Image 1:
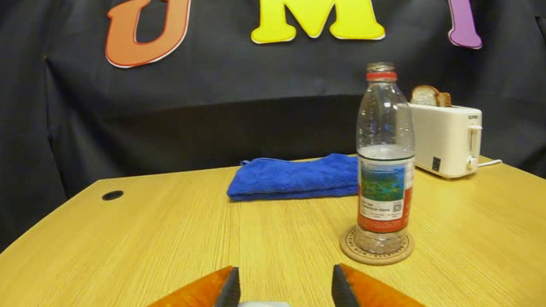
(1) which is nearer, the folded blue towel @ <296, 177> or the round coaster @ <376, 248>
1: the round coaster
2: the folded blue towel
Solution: 1
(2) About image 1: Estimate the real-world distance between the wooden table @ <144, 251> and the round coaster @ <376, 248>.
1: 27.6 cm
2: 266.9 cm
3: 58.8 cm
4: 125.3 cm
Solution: 1
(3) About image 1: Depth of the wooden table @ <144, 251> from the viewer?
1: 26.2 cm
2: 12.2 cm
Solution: 1
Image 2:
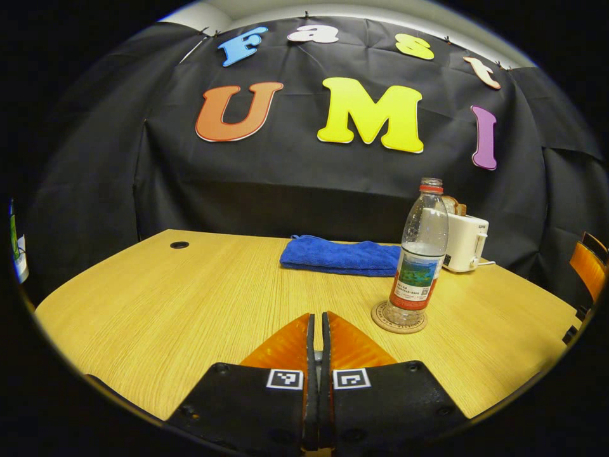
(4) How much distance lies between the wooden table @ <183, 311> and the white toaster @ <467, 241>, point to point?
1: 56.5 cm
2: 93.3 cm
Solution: 1
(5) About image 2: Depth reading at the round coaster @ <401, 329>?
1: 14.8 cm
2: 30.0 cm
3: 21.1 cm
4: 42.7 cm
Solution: 3
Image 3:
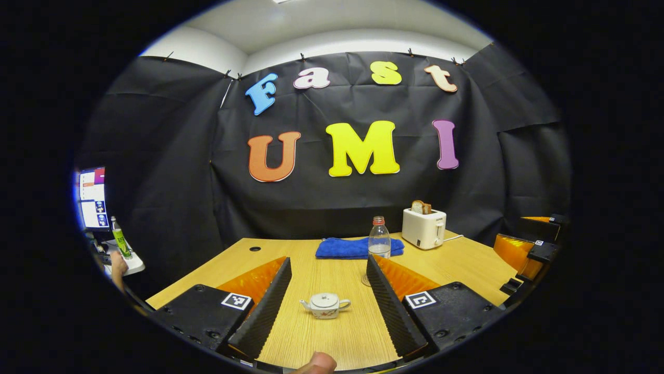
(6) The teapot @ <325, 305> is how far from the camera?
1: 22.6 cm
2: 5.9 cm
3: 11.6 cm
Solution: 1
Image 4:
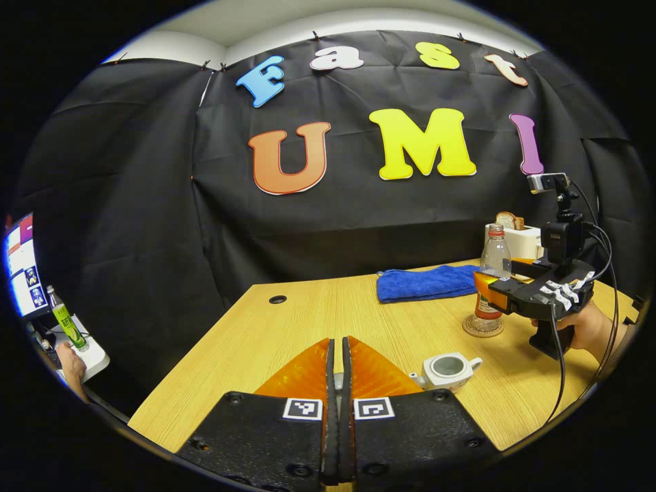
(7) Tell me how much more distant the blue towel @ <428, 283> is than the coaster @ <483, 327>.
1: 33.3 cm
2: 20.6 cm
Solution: 2
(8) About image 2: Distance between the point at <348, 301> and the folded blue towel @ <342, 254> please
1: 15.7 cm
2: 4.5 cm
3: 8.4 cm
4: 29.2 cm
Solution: 1
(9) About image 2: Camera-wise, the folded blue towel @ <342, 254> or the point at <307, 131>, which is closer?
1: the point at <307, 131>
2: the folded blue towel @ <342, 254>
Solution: 2
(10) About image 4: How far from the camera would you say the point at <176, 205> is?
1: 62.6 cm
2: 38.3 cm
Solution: 1
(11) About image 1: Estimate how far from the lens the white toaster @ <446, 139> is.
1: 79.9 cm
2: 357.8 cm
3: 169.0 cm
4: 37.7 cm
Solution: 4
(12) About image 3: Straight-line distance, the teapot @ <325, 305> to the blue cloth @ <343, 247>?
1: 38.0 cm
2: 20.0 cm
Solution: 1
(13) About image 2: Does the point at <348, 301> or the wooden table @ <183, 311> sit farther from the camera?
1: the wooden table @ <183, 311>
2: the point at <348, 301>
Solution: 2
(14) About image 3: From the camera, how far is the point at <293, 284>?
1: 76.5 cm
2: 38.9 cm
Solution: 2
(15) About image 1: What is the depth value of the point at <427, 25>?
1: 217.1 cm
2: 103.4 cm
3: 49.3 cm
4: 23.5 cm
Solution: 3
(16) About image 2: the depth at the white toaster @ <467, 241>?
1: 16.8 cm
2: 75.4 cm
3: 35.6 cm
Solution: 3
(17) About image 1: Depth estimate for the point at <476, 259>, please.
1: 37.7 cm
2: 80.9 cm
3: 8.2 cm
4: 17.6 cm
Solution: 4
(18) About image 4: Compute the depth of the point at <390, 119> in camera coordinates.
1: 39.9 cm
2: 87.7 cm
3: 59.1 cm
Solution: 3
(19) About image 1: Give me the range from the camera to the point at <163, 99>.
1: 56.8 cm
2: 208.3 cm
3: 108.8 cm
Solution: 1
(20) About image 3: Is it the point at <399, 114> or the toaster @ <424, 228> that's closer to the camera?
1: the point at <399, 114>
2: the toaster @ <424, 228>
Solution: 2
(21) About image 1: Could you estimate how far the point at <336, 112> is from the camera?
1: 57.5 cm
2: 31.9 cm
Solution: 1
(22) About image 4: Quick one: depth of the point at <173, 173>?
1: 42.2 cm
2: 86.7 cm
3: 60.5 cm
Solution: 3
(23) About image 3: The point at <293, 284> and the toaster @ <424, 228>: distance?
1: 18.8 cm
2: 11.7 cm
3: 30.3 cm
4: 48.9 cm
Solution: 4
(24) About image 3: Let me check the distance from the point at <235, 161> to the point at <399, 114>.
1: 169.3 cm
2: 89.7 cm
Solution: 2
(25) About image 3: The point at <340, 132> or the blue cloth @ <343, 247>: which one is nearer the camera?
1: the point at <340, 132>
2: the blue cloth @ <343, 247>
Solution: 2
